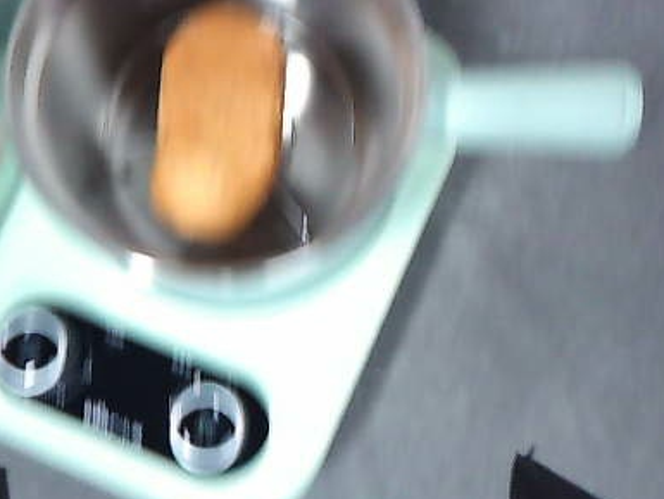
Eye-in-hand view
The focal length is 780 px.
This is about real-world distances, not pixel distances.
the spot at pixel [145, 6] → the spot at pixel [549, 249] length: 9.5 inches
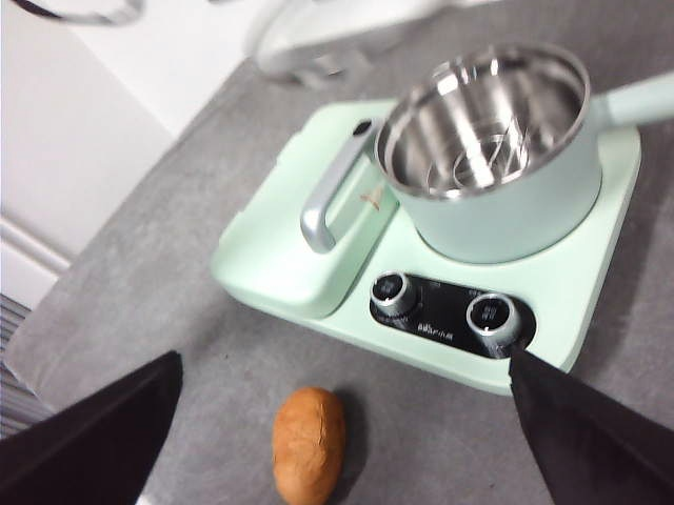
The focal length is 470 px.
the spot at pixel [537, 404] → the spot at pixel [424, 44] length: 28.0 inches
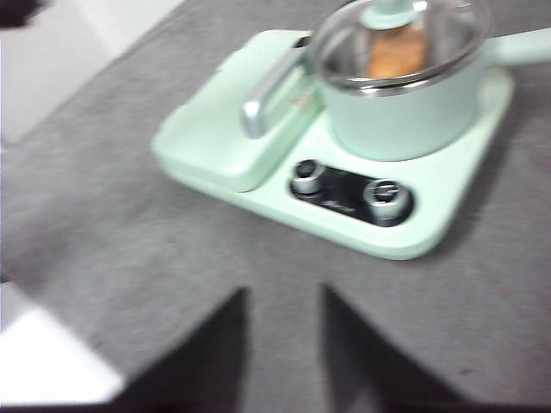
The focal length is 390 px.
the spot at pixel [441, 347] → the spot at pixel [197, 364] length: 11.7 inches
